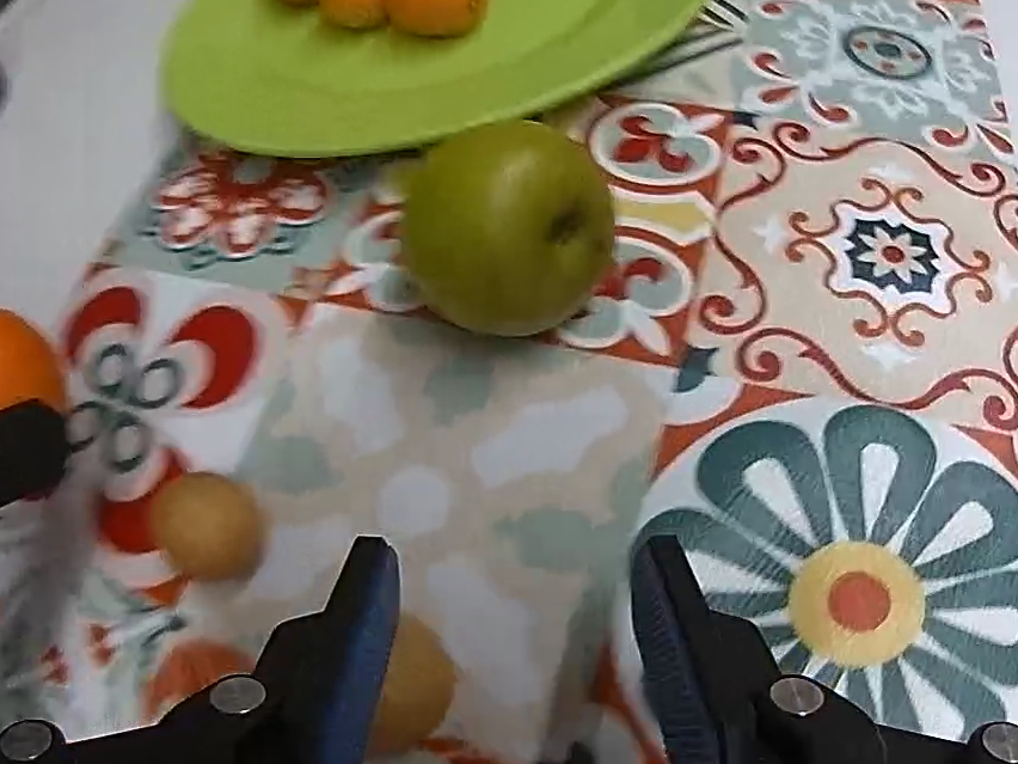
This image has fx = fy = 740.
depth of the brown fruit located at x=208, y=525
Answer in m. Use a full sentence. The camera sees the brown fruit located at x=208, y=525 at a depth of 0.145 m.
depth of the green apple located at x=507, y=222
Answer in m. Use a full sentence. The camera sees the green apple located at x=507, y=222 at a depth of 0.146 m.
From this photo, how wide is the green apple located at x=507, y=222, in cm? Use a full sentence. The breadth of the green apple located at x=507, y=222 is about 4.6 cm.
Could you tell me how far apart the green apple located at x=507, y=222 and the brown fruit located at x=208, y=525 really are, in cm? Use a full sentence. A straight line from the green apple located at x=507, y=222 to the brown fruit located at x=208, y=525 would be 8.9 cm long.
